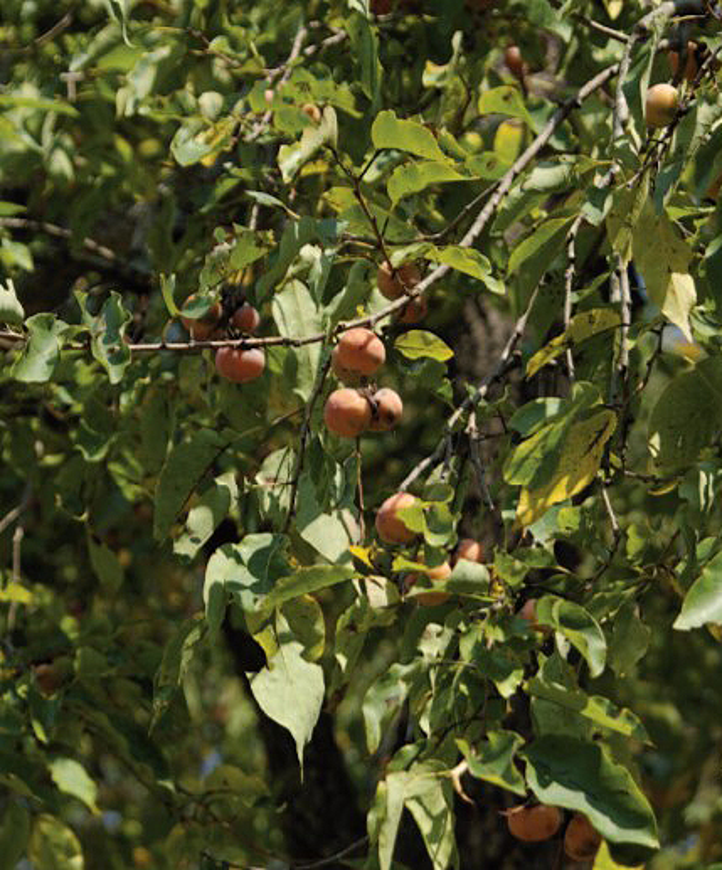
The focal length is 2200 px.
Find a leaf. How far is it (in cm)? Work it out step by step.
Pixel: (665, 266)
Edges: (647, 202), (689, 340)
Apparent size = √((689 - 647)² + (340 - 202)²) = 144 px
True size ≈ 9.4 cm
Distance from the camera = focal length · true size / apparent size = 2200 · 9.4 / 144 = 143.6 cm
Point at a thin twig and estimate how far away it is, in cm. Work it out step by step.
Pixel: (305, 438)
Edges: (283, 532), (327, 352)
Apparent size = √((327 - 283)² + (532 - 352)²) = 185 px
True size ≈ 12.4 cm
Distance from the camera = focal length · true size / apparent size = 2200 · 12.4 / 185 = 147.5 cm
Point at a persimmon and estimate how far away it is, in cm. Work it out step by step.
Pixel: (392, 519)
Edges: (391, 542), (399, 493)
Apparent size = √((399 - 391)² + (542 - 493)²) = 50 px
True size ≈ 3.3 cm
Distance from the camera = focal length · true size / apparent size = 2200 · 3.3 / 50 = 145.2 cm
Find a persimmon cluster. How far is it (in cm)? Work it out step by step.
Pixel: (354, 394)
Edges: (357, 327), (362, 431)
Apparent size = √((362 - 357)² + (431 - 327)²) = 104 px
True size ≈ 7.0 cm
Distance from the camera = focal length · true size / apparent size = 2200 · 7.0 / 104 = 148.1 cm
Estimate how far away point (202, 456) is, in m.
1.61
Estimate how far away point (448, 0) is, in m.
1.84
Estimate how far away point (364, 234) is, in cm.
149.7
